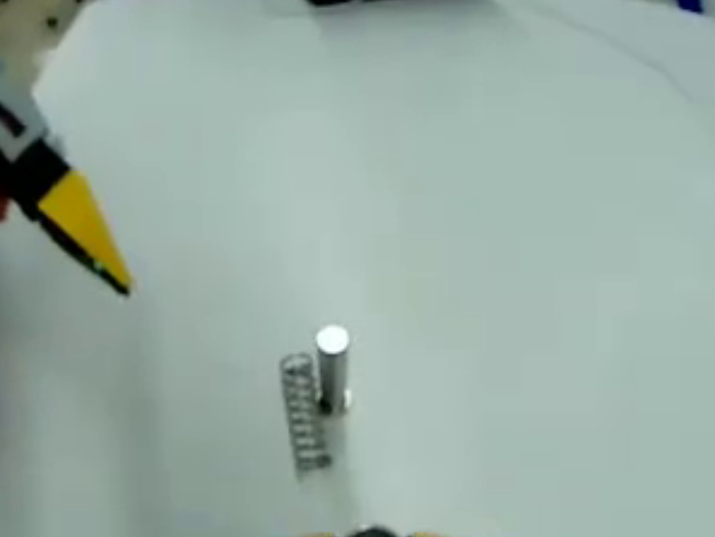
What's the z-distance of the surface at (128, 514) from the camera? (in mm) No need to be exact. Leave out the unit.
=> 187
Roughly how far is the surface at (128, 514) from the surface at (3, 97) in the actual scene? (in mm) No need to be exact. Leave out the unit.
=> 185
Distance from camera: which is greater, the surface at (143, 254) or the surface at (566, 179)?
=> surface at (566, 179)
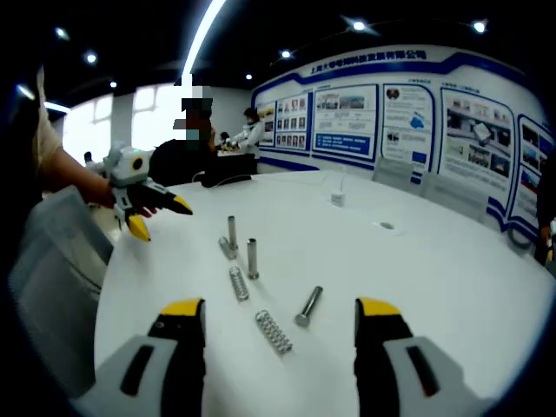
What's the z-distance of the surface at (266, 334) from the camera? (in mm) No need to be exact. Leave out the unit.
=> 157
Roughly how far is the surface at (215, 287) from the surface at (358, 238) in the actual scene? (in mm) No need to be exact. Leave out the unit.
=> 285
Distance from camera: which is greater, the surface at (150, 269) or the surface at (326, 244)?
=> surface at (326, 244)
